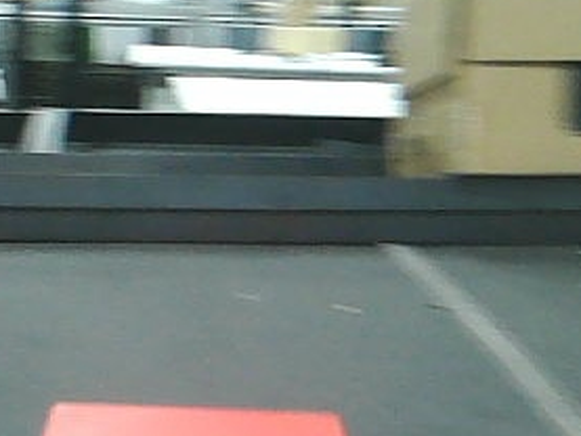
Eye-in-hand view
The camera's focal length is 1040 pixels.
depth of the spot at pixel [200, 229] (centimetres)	116.2
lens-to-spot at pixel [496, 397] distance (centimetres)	82.1
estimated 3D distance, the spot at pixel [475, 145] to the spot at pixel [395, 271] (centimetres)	19.2
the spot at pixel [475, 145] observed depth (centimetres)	119.4
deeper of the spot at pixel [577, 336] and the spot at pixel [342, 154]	spot at pixel [342, 154]
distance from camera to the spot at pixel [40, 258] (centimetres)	106.7
